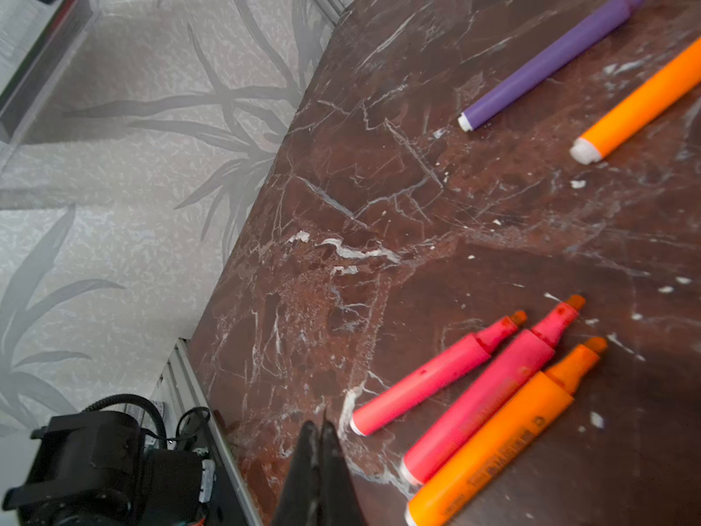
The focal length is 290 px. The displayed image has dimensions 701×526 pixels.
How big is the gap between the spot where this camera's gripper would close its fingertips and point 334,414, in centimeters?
14.8

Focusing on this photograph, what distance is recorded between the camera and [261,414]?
0.288 m

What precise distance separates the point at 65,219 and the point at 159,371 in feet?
0.984

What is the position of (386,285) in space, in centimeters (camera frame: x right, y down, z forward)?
(2.7, 1.7, 24.6)

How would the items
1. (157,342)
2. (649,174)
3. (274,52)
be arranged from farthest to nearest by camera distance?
(274,52)
(157,342)
(649,174)

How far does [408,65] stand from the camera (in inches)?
13.95

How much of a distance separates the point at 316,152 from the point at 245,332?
0.856 ft

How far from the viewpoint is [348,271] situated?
11.15 inches

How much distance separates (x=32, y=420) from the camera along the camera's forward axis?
1.398 feet

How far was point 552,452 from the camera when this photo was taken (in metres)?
0.143

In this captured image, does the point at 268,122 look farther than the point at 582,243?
Yes

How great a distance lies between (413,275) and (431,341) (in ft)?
0.163

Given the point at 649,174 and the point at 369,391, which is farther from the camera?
the point at 369,391

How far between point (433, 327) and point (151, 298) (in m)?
0.526

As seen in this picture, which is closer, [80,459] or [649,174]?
[649,174]

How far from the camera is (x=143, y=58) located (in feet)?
1.499

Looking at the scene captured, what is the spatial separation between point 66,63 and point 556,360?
0.659 m

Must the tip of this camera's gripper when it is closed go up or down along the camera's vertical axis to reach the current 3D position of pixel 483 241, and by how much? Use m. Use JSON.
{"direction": "up", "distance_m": 0.064}

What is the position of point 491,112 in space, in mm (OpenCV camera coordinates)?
(103, -104, 235)

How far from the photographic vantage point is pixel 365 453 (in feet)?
0.651

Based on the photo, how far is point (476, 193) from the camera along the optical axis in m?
0.224

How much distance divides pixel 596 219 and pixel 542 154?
0.055 m

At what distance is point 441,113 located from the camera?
284 mm

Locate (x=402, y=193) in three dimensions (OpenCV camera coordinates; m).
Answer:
(0.045, -0.058, 0.276)

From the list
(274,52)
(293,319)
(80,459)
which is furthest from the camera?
(274,52)

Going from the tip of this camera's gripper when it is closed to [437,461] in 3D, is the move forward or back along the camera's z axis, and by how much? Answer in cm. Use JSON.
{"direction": "forward", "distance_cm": 6.4}

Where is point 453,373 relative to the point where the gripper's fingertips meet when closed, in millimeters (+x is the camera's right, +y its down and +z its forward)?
(69, 7, 81)
